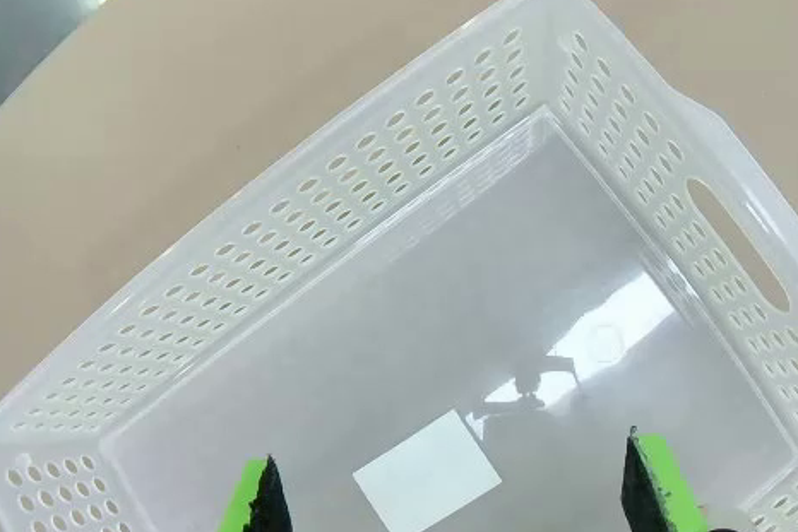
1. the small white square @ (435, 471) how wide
1.4 inches, roughly.
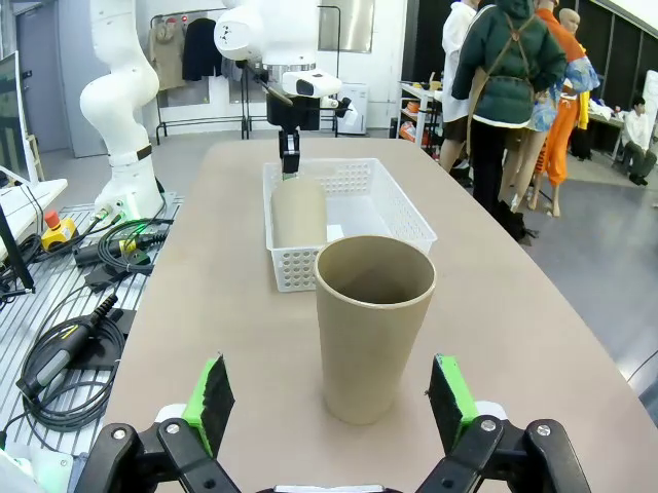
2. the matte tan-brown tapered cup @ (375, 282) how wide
2.8 inches, roughly.
